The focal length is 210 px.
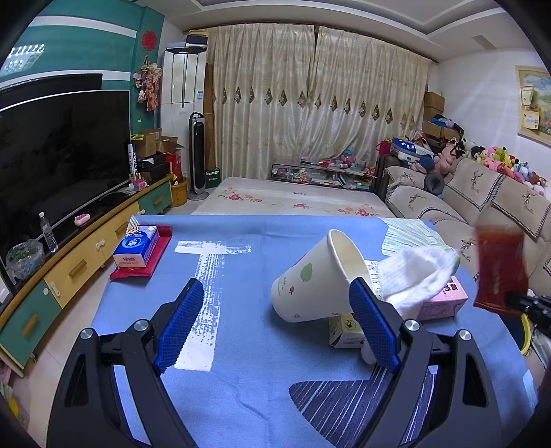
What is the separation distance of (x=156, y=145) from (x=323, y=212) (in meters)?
1.697

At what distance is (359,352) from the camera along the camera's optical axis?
17.7 centimetres

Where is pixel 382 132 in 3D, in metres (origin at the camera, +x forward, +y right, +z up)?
(2.360, 1.462, 1.274)

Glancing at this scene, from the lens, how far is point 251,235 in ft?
1.140

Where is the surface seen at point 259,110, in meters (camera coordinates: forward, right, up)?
(2.404, -0.177, 1.487)

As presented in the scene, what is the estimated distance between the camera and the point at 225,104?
7.764 ft

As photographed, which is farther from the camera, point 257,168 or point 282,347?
point 257,168

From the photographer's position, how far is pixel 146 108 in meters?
1.741

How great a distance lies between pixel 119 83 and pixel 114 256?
216.6cm

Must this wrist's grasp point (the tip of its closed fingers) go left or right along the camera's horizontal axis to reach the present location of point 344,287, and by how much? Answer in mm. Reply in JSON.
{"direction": "right", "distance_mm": 56}

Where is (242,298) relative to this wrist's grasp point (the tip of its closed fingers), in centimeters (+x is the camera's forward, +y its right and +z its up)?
(10.7, -3.7, -4.9)

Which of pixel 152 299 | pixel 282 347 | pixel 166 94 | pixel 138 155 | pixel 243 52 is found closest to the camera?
pixel 282 347

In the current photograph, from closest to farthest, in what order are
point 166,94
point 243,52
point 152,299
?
1. point 152,299
2. point 166,94
3. point 243,52

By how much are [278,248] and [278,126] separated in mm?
2587

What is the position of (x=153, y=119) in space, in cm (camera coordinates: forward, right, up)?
(193.5, -140.0, 124.8)

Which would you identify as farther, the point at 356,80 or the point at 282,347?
the point at 356,80

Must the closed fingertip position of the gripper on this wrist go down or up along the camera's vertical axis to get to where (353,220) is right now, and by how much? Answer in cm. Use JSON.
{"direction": "up", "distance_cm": 4.8}

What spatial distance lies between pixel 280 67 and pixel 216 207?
6.459 feet

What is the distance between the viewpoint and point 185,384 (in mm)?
138

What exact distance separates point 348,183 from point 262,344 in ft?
8.014

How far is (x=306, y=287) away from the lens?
181mm

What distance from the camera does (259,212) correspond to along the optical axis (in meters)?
1.680

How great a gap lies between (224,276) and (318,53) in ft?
9.421

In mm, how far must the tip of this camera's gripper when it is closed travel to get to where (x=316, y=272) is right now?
58

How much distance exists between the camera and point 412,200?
151.8 centimetres

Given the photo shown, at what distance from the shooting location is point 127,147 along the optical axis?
4.654 ft

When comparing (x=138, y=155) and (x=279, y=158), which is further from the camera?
(x=279, y=158)
